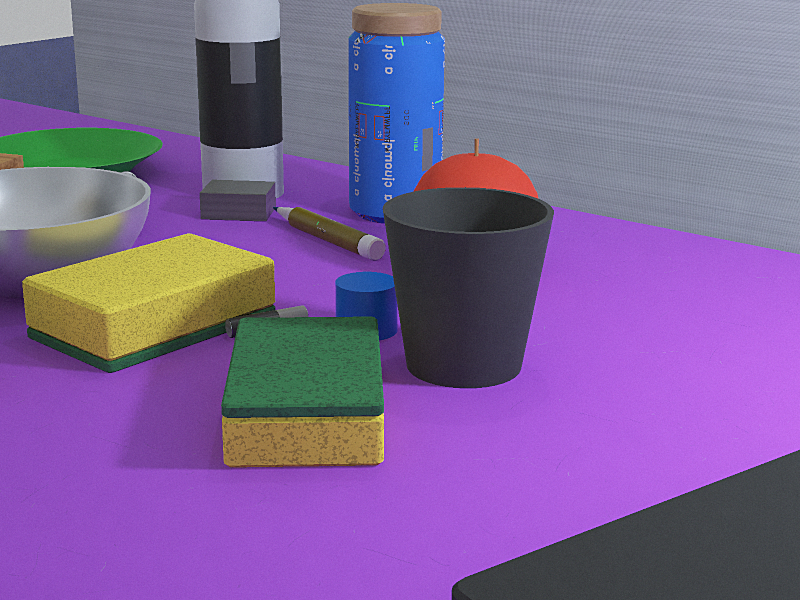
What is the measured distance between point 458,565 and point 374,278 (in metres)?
0.24

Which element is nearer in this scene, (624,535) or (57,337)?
(624,535)

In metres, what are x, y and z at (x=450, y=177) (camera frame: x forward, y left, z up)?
(0.730, -0.029, 0.071)

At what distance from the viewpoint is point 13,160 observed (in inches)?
35.14

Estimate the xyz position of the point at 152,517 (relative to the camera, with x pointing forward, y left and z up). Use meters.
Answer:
(0.489, 0.096, -0.084)

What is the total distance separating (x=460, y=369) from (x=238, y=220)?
317 millimetres

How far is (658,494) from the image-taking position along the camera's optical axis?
50.9cm

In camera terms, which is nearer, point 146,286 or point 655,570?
point 655,570

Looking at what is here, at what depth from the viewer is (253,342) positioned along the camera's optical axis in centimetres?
58.2

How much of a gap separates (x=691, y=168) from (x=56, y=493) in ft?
2.42

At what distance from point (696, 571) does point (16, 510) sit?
0.846ft

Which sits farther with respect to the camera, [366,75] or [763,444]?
[366,75]

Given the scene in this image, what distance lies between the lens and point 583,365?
635mm

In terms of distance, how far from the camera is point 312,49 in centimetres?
132.5

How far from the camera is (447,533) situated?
0.48 metres

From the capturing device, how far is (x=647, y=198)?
1134mm

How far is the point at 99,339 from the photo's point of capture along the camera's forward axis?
2.024 ft
